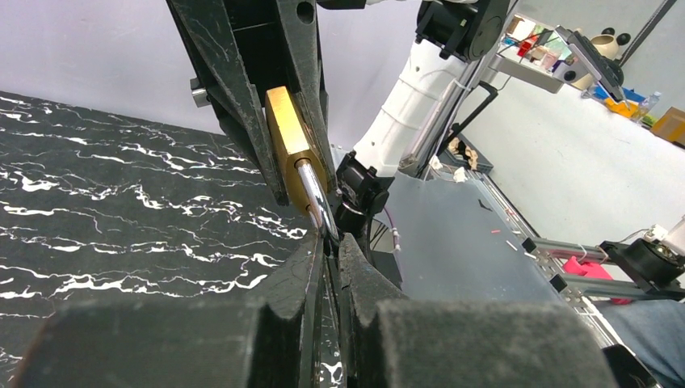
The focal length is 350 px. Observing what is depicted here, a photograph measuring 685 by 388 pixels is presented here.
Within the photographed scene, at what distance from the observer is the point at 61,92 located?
0.65 meters

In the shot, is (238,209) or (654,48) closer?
(238,209)

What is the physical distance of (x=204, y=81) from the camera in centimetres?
18.4

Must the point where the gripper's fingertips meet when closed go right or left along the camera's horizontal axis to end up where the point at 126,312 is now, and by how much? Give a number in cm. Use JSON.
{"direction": "left", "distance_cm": 1.8}

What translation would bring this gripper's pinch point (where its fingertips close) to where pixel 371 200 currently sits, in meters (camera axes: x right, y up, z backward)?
(0.059, 0.014, -0.401)

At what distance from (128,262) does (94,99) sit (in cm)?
41.6

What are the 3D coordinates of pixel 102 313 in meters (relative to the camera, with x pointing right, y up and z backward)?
(-0.022, -0.011, -0.033)

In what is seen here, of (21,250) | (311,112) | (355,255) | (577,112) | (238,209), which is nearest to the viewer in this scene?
(355,255)

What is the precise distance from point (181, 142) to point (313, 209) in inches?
24.45

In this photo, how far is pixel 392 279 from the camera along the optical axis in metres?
0.58

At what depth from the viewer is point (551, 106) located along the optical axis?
8.367ft

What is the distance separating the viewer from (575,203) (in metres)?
2.30

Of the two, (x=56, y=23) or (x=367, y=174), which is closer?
(x=367, y=174)

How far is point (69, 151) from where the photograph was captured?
1.818 feet

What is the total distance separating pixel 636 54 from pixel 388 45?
246.1 centimetres

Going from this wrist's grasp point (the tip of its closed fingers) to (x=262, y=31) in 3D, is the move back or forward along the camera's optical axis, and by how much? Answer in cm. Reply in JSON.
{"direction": "forward", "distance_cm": 2.9}

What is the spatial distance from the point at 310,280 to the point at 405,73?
45.1cm

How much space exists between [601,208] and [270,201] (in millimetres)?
2328

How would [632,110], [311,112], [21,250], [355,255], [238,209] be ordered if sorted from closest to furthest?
[355,255]
[311,112]
[21,250]
[238,209]
[632,110]

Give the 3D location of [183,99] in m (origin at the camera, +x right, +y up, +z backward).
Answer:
(-0.312, 0.201, -0.711)

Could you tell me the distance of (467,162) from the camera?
273.0 cm

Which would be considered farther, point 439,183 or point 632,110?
point 632,110

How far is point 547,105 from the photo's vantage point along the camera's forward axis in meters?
2.58

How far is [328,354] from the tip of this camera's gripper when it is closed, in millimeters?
342

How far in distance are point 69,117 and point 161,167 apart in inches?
7.96

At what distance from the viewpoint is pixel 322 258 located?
0.11 m

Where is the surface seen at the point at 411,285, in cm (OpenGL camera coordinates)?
(12.6, -14.8, -58.5)
